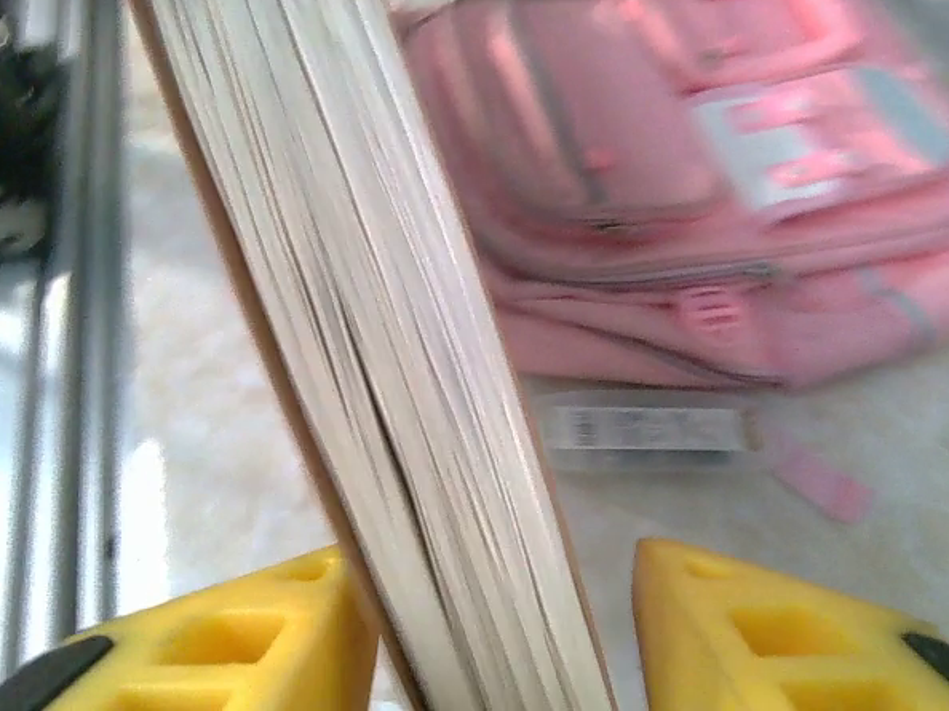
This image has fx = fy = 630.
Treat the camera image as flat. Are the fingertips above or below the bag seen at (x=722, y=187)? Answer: below
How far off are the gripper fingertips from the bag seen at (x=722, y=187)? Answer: 13.5 inches
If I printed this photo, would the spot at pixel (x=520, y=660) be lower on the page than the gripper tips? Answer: yes
